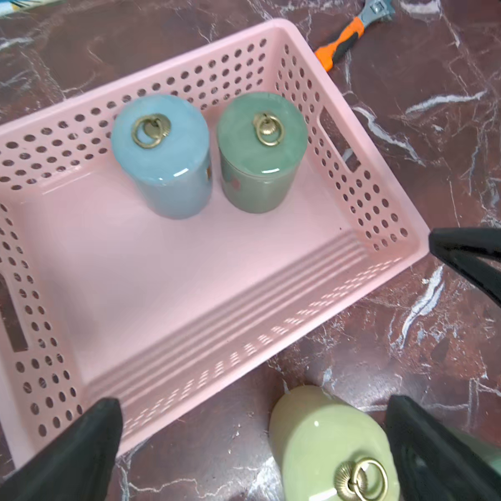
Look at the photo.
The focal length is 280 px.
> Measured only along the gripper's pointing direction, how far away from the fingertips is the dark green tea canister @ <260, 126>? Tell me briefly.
0.188m along the approach axis.
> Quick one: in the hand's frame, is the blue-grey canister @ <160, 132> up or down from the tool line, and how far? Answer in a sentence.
You'd move 0.065m up.
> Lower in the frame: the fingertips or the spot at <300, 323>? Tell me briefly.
The fingertips are lower in the frame.
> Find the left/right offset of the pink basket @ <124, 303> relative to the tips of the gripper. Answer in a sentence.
That's 0.129m left.
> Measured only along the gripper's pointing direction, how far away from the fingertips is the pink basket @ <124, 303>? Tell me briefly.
Estimated 0.167m.
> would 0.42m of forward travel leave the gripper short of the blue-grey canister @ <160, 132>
Nope
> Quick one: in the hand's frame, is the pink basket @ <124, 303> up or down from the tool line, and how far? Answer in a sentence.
The gripper should go 0.085m down.
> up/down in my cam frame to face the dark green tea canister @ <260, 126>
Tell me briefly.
Up in the wrist-cam view.
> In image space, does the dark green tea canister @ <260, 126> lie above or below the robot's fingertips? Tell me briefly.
The dark green tea canister @ <260, 126> appears above the robot's fingertips in the image.
